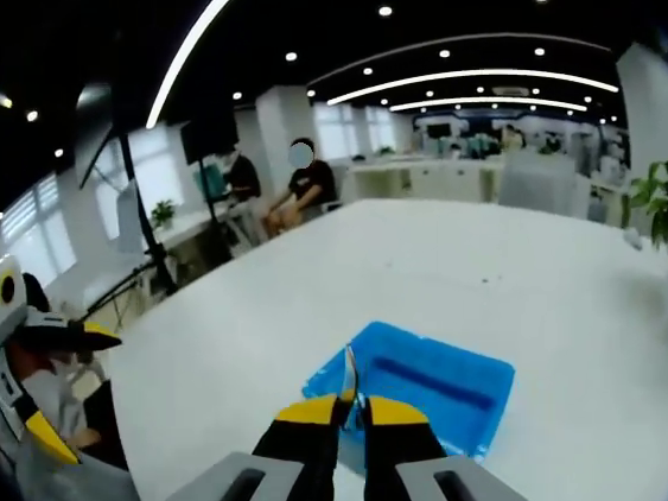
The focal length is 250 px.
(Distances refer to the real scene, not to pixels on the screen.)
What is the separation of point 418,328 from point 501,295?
0.538ft

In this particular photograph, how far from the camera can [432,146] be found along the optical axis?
424.4 cm

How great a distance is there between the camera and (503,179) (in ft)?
3.57

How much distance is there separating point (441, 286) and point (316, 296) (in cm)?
23.0

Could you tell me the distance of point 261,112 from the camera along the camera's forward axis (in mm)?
3171

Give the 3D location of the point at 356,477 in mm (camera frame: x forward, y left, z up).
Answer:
(153, -16, -198)

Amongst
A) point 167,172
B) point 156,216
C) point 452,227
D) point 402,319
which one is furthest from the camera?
point 167,172

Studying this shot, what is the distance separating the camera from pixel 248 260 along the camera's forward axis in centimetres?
72.7

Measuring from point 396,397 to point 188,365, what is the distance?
0.33m

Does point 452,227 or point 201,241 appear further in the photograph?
point 201,241

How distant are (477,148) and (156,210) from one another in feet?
16.83

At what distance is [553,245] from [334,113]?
16.649 feet

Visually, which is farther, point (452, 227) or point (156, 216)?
point (156, 216)

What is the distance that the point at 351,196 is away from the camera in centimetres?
296.5

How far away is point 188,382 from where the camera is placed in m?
0.29

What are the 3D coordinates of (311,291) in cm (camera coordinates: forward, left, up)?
(48.2, 4.4, -7.9)

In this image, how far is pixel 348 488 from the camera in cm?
14.4

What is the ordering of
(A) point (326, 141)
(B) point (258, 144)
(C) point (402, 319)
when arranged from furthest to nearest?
(A) point (326, 141) → (B) point (258, 144) → (C) point (402, 319)

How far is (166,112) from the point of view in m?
2.81

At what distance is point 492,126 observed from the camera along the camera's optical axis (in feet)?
11.71

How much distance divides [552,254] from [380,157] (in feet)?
14.90

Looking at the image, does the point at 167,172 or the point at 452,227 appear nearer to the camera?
the point at 452,227

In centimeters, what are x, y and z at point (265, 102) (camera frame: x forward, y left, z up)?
(304.2, 99.8, 211.3)
